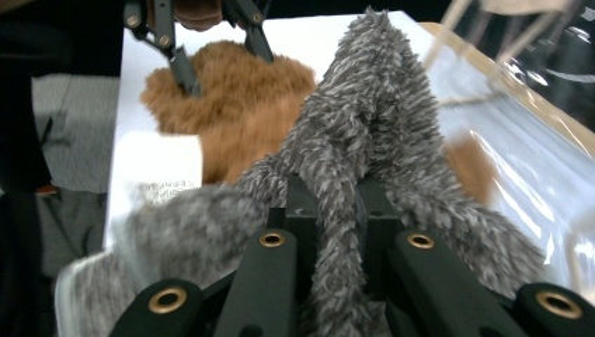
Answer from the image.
### Estimate, in the real 3D scene, the distance from the point at (48, 271) to the point at (406, 106). No need to be exact. Spell it out.
Thirty-seven centimetres

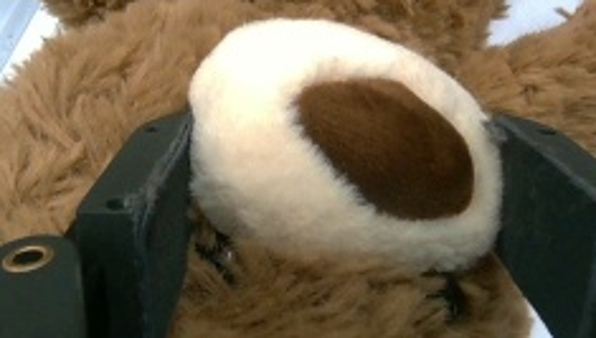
### Estimate, in the real 3D scene, the distance from the point at (346, 207) to the point at (254, 102). No need to be exact. Spell it out.
Two centimetres

